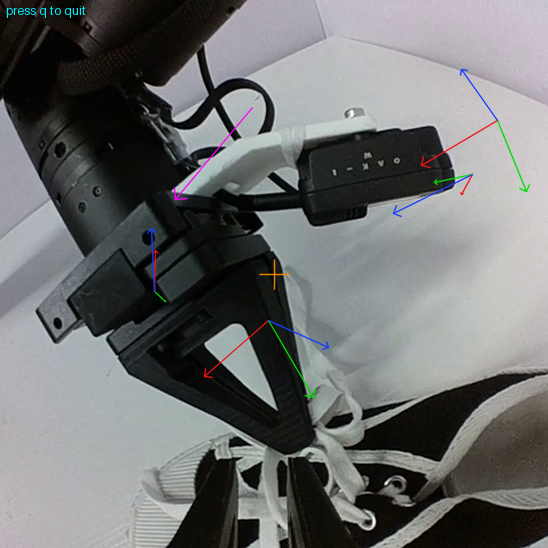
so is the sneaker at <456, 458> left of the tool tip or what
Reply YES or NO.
NO.
